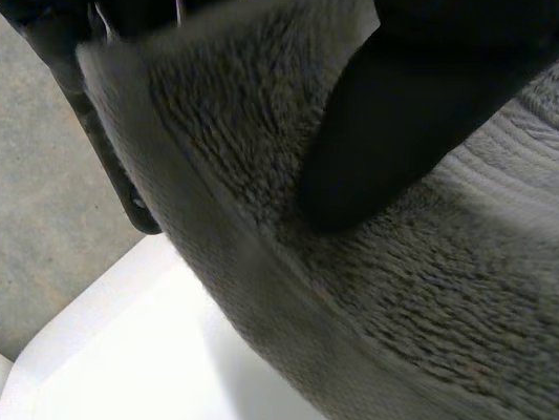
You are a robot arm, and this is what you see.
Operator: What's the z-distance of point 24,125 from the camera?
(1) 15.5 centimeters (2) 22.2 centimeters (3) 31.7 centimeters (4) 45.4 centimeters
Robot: (4)
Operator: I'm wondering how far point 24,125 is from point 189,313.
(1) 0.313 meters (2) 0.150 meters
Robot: (1)
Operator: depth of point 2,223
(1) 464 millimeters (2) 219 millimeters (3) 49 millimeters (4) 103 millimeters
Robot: (1)
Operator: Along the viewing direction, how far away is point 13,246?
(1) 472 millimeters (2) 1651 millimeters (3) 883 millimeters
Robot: (1)
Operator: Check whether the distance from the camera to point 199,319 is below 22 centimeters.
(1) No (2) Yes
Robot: (1)
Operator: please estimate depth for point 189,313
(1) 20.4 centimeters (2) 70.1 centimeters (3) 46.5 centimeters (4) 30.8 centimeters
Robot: (4)
